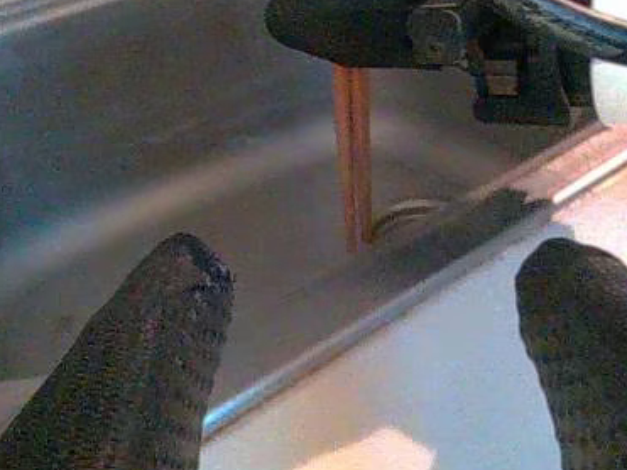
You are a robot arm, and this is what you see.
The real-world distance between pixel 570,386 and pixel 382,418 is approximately 7.0 cm.
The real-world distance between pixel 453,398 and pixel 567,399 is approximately 6.8 cm.
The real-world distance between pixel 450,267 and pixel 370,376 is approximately 4.0 cm.
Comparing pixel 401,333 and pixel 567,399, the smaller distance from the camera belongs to pixel 567,399.
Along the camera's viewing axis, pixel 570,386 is 8.4 cm out.
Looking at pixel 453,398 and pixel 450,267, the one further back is pixel 450,267.
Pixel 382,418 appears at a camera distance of 14.8 cm.
